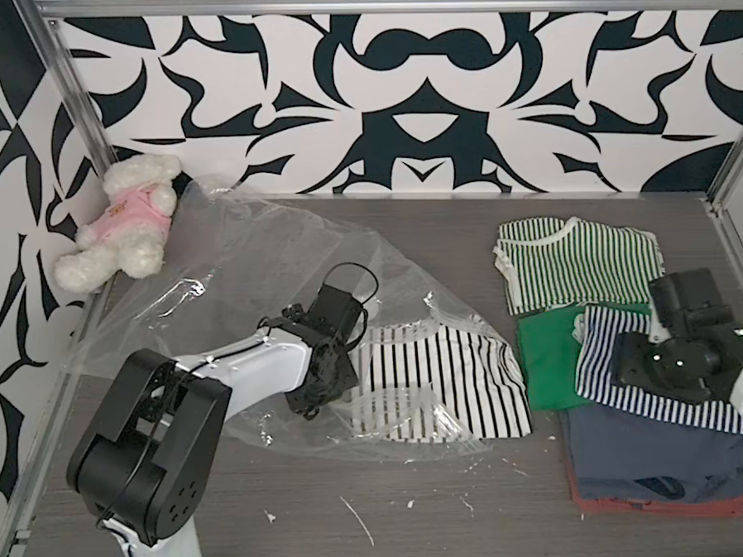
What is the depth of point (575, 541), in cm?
83.9
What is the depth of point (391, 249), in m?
1.074
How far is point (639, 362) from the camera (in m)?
0.750
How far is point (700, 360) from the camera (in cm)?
58.6
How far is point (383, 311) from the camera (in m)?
1.030
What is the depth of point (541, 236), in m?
1.131
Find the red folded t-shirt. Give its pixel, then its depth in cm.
(740, 506), 83.0 cm
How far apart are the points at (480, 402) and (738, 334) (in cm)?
44.2
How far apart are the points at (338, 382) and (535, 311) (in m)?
0.363
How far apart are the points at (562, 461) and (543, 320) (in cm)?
22.9
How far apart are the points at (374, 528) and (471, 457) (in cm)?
16.7
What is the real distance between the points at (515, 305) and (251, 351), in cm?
55.4
